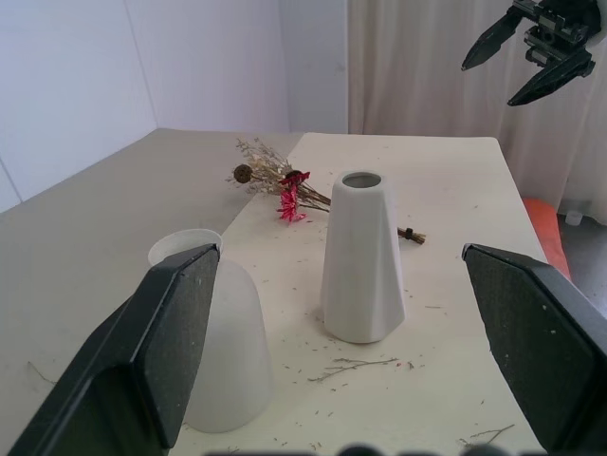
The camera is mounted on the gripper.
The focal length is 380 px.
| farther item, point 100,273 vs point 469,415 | point 100,273 |
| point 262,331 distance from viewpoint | 0.269 metres |
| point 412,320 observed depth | 0.342 metres |
